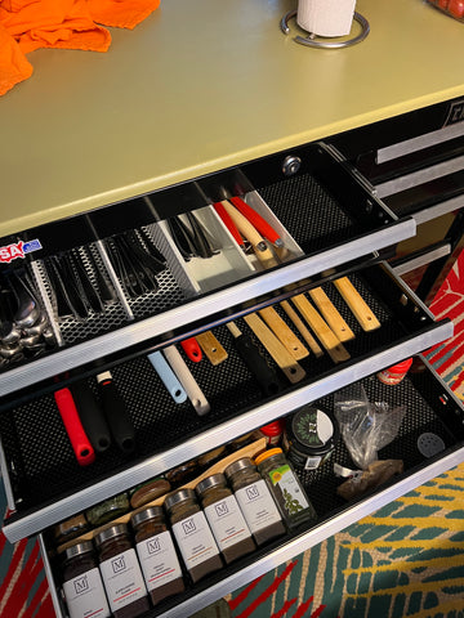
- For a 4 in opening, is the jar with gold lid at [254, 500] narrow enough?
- yes
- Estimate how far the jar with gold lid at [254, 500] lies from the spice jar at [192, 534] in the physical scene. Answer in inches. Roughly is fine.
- 4 in
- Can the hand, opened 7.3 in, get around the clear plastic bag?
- yes
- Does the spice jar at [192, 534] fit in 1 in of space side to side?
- no
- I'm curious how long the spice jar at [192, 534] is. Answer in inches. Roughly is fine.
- 4 in
